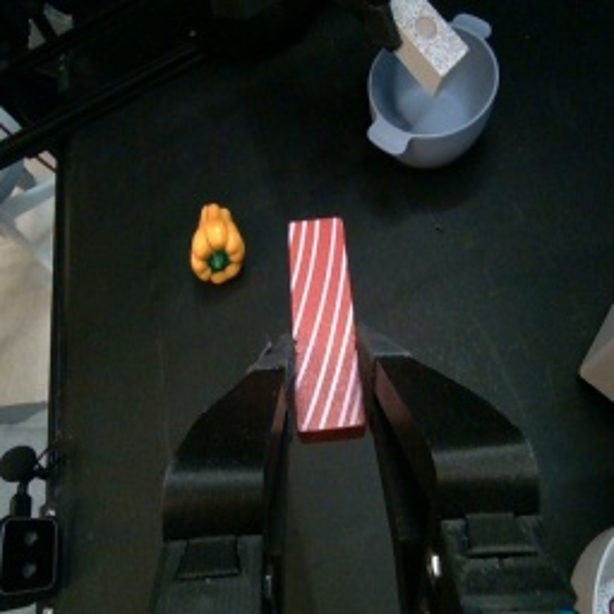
- Is the gap between the camera and point 516,87 smaller than 100 cm?
= yes
- How far from the camera would you say point 483,46 is? In cm, please. Number only.
= 38.0
- How far off is point 428,125 from whoever took this picture? In cm, please. Number only.
= 42.5
- What distance separates point 34,277 from the camera? In cm, please. Number only.
= 145.4
- I want to know how far point 447,310 is from point 34,277. In cm, please. Number only.
= 163.5
- Find the depth of point 65,32. In cm, please. Number only.
= 62.3
- Distance from camera to point 447,310: does it exceed 80 cm?
= no
- What depth does the camera see point 94,519 at? In cm, please. Number only.
= 34.5
